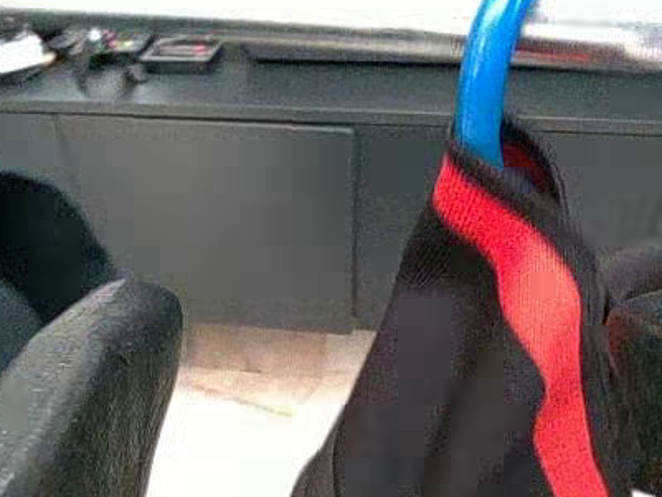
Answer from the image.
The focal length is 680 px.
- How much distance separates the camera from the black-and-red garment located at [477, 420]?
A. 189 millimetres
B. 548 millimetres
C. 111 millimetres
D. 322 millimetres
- C
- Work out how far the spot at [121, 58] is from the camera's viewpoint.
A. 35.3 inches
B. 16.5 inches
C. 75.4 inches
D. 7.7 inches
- A
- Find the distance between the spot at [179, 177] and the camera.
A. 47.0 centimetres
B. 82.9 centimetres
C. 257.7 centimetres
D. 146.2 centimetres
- B
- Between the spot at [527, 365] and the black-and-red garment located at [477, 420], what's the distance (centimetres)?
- 1.3 centimetres.
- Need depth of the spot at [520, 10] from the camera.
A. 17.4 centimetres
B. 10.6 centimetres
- B
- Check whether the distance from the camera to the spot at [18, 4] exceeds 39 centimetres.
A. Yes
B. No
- B
